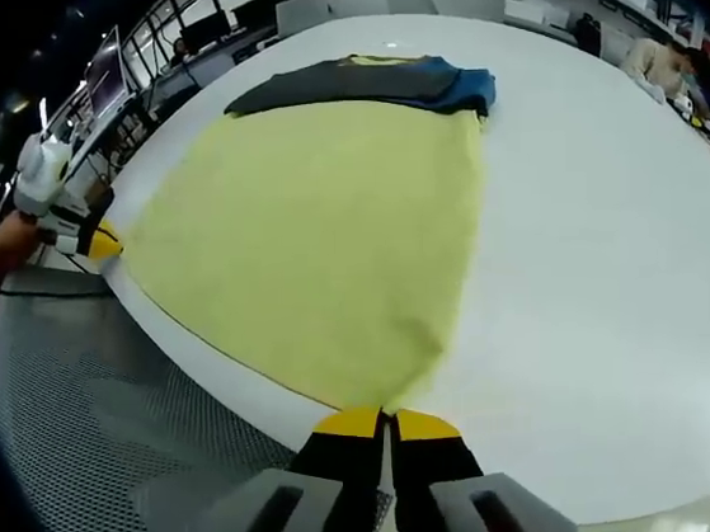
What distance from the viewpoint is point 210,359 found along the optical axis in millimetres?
145

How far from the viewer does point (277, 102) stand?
11.51 inches

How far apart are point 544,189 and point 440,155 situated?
8.4 cm

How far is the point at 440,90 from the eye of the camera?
23.3 centimetres

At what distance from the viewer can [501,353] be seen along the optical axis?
11.4 cm

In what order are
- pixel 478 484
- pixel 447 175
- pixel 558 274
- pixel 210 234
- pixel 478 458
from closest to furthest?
pixel 478 484 < pixel 478 458 < pixel 558 274 < pixel 447 175 < pixel 210 234

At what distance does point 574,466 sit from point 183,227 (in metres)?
0.340

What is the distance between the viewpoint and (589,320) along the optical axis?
10.8 centimetres

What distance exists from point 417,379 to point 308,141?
218 millimetres

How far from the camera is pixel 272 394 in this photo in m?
0.128

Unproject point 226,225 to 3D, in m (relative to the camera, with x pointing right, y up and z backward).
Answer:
(-0.104, 0.034, -0.199)

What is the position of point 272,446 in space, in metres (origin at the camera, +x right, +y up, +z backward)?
(-0.046, -0.093, -0.113)

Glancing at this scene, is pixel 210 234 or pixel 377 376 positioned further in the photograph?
pixel 210 234

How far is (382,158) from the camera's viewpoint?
7.74 inches

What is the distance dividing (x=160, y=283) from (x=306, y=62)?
18.01 inches

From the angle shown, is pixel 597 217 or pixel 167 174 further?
pixel 167 174

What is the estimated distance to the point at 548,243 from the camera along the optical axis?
0.449ft

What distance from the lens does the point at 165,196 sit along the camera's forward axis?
0.259 meters

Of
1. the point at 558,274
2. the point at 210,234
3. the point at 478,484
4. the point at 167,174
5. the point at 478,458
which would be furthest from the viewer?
the point at 167,174

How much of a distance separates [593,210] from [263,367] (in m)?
0.253

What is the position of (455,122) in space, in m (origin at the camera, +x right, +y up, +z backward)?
(0.085, 0.129, -0.201)

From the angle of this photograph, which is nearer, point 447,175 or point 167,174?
point 447,175

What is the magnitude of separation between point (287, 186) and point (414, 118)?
131 mm
